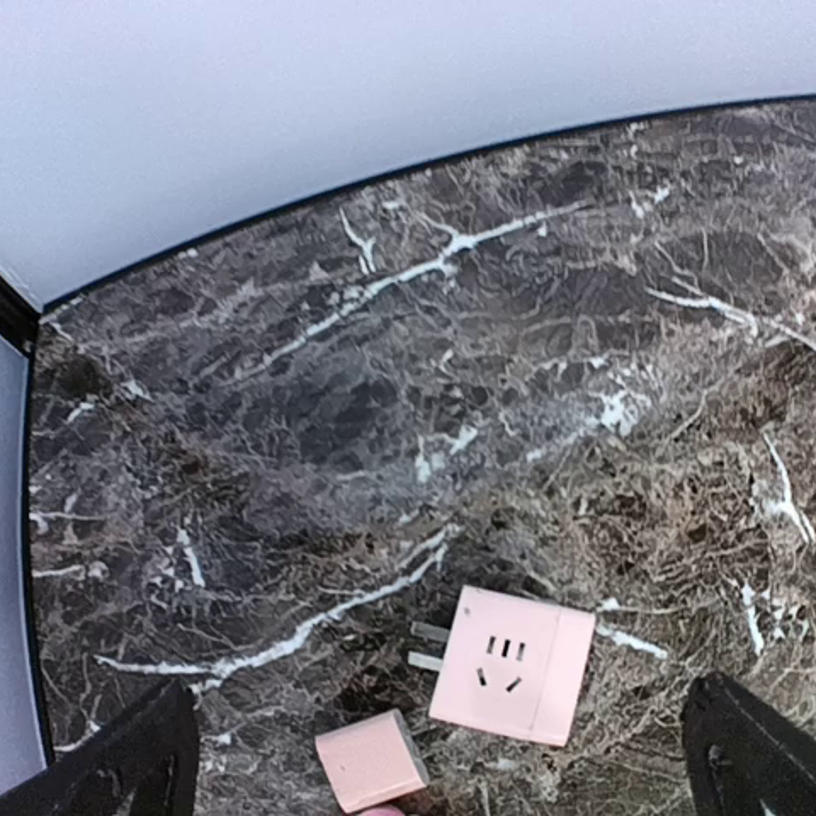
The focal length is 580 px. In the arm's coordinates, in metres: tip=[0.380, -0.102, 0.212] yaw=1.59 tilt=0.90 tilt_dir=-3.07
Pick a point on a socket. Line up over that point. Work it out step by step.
Socket: at (515, 653)
Going straight down, the gripper lands at: (474, 702)
Error right in the picture ≈ 0.017 m
Error up in the picture ≈ 0.020 m
Picture right, in the arm's axes = (cos(yaw), sin(yaw)) = (cos(1.59), sin(1.59)) = (-0.019, 1.000)
Picture up, in the arm's axes = (-sin(yaw), cos(yaw)) = (-1.000, -0.019)
Move = error right × picture right + error up × picture up = 0.017 × (-0.019, 1.000) + 0.020 × (-1.000, -0.019) = (-0.020, 0.017) m
Target = tip + move = (0.380, -0.102) + (-0.020, 0.017) = (0.360, -0.085) m
Length of the move = √((-0.020)² + 0.017²) = 0.026 m
Lined up before moving (within 0.02 m)? 0.026 ≥ 0.02, so no
